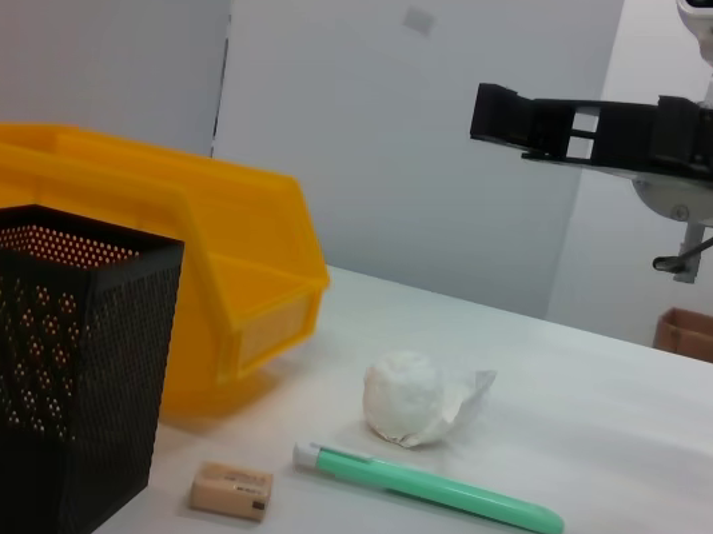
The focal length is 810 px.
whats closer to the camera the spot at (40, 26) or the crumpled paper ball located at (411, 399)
Of the crumpled paper ball located at (411, 399) and the spot at (40, 26), the one nearer the lens is the crumpled paper ball located at (411, 399).
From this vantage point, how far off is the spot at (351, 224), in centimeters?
Relative to the camera, the spot at (351, 224) sits at a depth of 90.3 cm.
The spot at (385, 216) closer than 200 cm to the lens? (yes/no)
Yes.
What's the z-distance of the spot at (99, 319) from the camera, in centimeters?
The camera is separated from the spot at (99, 319) by 26.9 cm.
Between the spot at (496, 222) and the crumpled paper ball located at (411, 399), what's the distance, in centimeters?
The 3D distance between the spot at (496, 222) and the crumpled paper ball located at (411, 399) comes to 49.7 cm.
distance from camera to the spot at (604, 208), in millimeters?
From the lens, the spot at (604, 208) is about 2684 mm away.
